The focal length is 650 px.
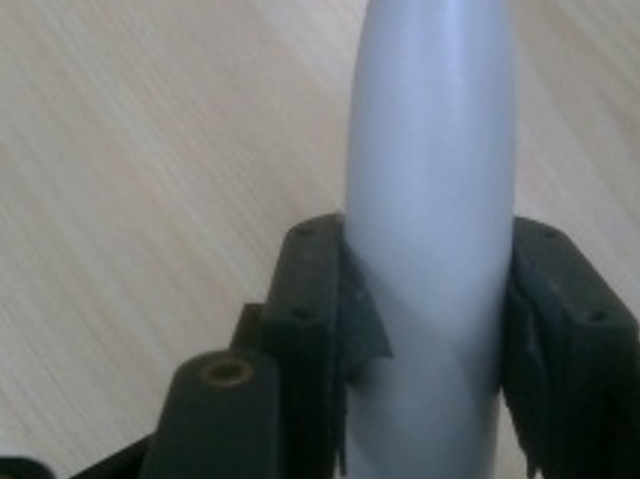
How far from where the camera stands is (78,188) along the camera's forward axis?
185mm

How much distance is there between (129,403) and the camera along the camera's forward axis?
177 millimetres

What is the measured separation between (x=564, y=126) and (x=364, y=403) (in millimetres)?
121

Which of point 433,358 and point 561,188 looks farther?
point 561,188

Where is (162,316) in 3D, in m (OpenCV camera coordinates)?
(-0.043, 0.021, 0.180)

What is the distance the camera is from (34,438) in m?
0.178

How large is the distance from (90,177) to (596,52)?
0.149 m

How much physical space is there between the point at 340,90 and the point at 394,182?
0.106 m

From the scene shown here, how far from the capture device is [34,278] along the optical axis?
0.601ft

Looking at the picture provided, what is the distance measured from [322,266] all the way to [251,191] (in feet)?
0.329

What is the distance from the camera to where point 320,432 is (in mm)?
74

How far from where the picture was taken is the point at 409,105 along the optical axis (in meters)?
0.083

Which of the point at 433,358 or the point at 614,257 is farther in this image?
the point at 614,257

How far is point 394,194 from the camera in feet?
0.279

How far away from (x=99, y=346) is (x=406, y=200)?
0.404 ft

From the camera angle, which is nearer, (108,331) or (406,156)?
(406,156)

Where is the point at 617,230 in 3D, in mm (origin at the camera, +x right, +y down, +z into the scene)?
(83, -2, 175)

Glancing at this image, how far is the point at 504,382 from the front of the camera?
0.297ft

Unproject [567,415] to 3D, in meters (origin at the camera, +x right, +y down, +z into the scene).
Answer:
(0.028, 0.020, 0.073)

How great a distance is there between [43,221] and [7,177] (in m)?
0.017

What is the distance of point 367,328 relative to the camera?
8.6 cm
